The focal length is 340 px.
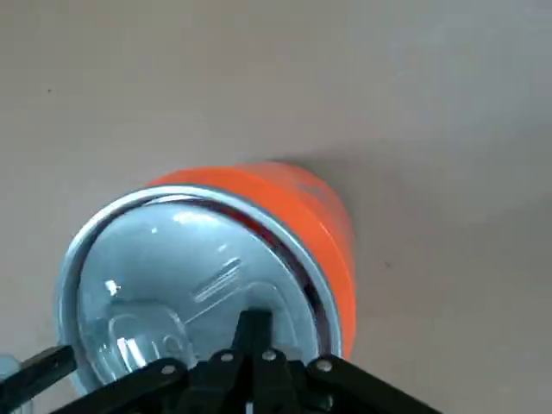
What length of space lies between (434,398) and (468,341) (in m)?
0.078

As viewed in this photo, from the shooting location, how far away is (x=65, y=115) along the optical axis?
41.3cm

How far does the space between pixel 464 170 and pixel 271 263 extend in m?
0.263

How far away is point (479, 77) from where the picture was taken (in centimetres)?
31.3

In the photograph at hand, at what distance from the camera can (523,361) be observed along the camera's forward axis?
13.51 inches

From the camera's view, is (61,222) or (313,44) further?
(61,222)

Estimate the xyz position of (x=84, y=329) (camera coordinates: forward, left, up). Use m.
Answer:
(0.187, 0.108, -0.068)

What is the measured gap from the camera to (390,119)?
0.336 metres

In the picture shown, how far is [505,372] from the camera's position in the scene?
349 millimetres

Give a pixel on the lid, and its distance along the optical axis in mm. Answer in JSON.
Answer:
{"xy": [165, 276], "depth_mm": 168}

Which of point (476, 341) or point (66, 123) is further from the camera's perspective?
point (66, 123)

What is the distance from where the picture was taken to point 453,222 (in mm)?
337

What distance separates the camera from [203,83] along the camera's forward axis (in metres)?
0.370

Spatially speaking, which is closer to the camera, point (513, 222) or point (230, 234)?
point (230, 234)

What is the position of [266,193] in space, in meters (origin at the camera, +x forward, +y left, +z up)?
(0.180, 0.005, 0.008)

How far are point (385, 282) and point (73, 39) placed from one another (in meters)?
0.459

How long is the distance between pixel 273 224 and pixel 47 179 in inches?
16.02

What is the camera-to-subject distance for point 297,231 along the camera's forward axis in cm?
16.9
